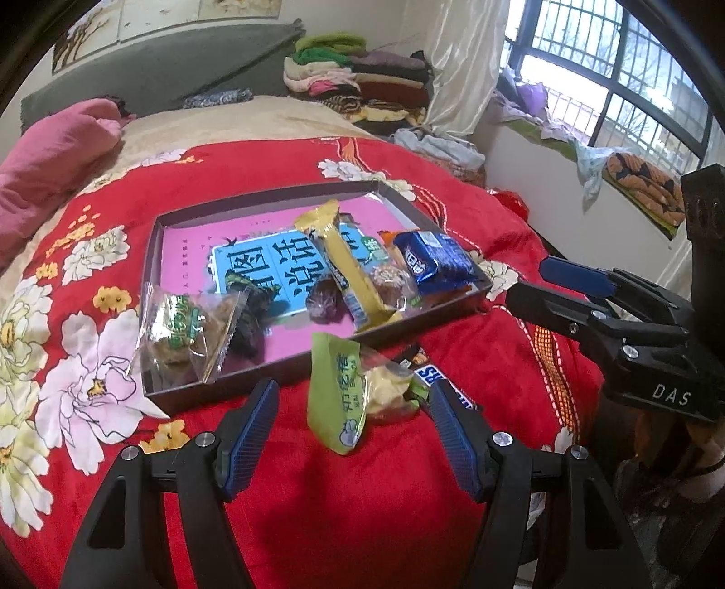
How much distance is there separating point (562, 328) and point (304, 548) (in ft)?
0.590

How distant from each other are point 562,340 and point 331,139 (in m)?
0.632

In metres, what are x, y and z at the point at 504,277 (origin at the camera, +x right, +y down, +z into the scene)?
(0.183, -0.041, 0.311)

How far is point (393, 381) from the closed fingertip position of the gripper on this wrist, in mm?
51

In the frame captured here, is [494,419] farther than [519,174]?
No

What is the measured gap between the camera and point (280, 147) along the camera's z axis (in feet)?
1.645

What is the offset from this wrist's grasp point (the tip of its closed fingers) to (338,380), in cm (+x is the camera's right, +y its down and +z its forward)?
(-1.1, 0.7, 3.3)

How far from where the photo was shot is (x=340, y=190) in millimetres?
349

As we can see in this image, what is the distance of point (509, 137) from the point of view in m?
1.298

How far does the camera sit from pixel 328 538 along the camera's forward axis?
0.123m

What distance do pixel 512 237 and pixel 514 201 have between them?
1229 mm

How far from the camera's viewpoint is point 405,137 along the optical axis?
136.8cm

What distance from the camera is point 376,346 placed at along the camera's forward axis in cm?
20.4

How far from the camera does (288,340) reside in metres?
0.208

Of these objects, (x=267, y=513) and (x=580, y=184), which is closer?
(x=267, y=513)

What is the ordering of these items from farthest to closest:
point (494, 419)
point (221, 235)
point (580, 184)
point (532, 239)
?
point (580, 184) > point (532, 239) > point (221, 235) > point (494, 419)

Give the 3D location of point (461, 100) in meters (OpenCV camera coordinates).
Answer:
(0.622, -1.252, 1.233)

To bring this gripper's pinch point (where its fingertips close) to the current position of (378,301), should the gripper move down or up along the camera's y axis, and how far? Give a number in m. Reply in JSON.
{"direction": "up", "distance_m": 0.042}

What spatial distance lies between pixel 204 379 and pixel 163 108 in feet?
6.485

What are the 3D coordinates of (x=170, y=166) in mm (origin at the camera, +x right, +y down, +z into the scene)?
(-357, -275, 396)

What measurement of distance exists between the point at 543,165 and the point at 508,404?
166.5 cm

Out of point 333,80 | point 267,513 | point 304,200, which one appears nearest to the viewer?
point 267,513

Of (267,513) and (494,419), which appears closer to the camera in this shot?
(267,513)

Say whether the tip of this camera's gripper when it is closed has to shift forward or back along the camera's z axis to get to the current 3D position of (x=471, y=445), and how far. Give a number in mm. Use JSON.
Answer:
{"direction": "back", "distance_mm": 58}

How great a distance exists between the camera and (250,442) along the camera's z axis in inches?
3.13

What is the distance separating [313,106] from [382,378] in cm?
130.8

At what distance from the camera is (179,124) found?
2.423 ft
